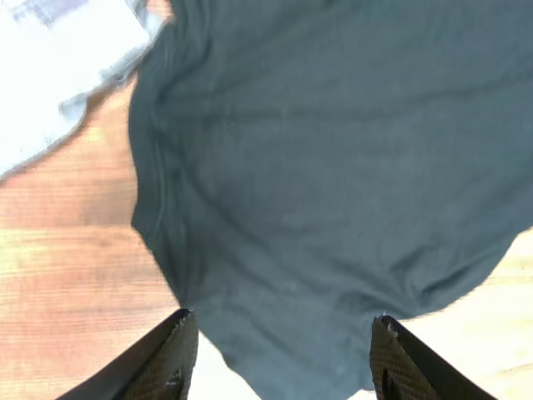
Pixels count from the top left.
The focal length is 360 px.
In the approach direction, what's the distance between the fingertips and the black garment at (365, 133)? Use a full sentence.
The gripper's remaining advance to be level with the black garment at (365, 133) is 0.247 metres.
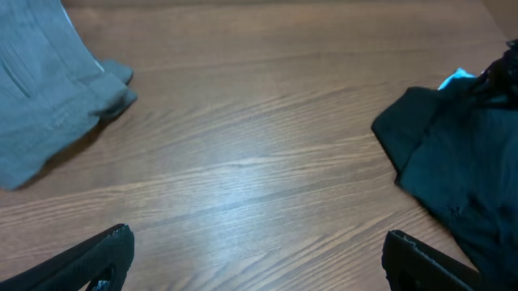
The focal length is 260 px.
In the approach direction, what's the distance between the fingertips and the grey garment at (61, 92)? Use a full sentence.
The gripper's remaining advance to be level with the grey garment at (61, 92) is 0.288 metres.
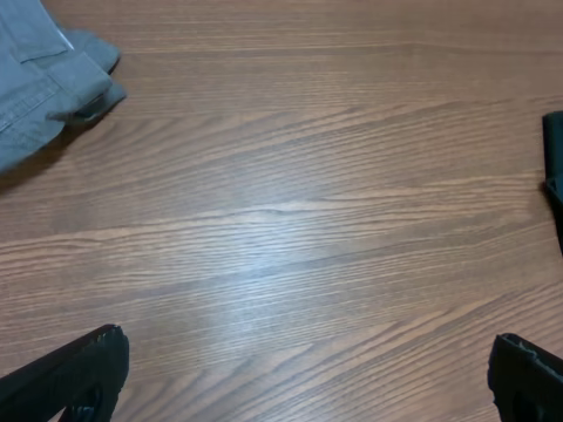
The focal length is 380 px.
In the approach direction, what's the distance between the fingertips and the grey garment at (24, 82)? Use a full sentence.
The gripper's remaining advance to be level with the grey garment at (24, 82) is 0.280 metres.
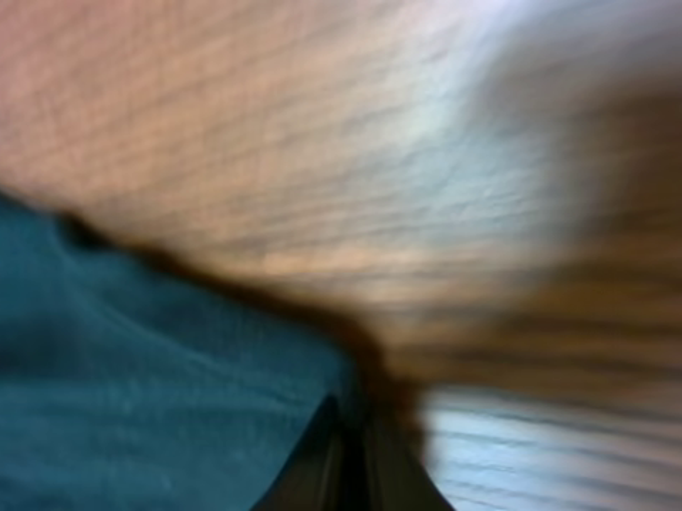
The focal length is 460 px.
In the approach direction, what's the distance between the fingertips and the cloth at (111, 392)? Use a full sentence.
The gripper's remaining advance to be level with the cloth at (111, 392) is 0.036 metres.
